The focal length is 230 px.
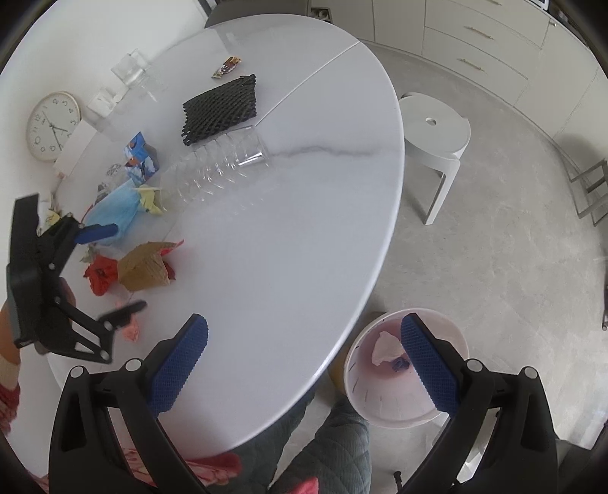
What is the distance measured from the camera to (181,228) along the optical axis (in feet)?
0.87

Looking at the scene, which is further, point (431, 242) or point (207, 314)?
point (431, 242)

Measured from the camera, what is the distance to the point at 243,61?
34.5 centimetres

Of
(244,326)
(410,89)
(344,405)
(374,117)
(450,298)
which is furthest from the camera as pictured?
(410,89)

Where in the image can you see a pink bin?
(395, 380)

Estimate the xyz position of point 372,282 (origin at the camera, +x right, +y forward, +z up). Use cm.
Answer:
(6.3, 20.5, -2.9)

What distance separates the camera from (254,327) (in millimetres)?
217

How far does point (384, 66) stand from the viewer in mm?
1213

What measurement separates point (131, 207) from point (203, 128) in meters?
0.16

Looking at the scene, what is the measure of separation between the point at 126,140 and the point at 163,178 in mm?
250

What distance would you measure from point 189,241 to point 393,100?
1.037ft

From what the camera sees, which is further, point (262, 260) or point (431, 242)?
point (431, 242)

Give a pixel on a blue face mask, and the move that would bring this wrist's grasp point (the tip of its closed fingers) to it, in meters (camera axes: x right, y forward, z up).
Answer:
(112,209), offset (-0.282, 0.128, 0.097)

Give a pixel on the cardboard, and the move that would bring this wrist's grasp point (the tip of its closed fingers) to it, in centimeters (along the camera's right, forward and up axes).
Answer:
[144,267], offset (-17.3, 8.3, 1.8)

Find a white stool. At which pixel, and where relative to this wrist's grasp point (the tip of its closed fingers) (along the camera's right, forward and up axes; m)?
(436,136), offset (0.398, 0.429, 0.375)

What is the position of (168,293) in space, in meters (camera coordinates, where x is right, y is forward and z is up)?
(-0.164, 0.249, -0.052)

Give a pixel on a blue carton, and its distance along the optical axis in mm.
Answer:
[140, 159], 283 mm

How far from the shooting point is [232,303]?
0.746 ft

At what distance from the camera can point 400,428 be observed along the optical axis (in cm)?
32.6

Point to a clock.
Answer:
(53, 125)

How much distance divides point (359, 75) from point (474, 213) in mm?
946

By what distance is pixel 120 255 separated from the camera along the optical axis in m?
0.29

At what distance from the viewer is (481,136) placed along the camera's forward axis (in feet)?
3.12
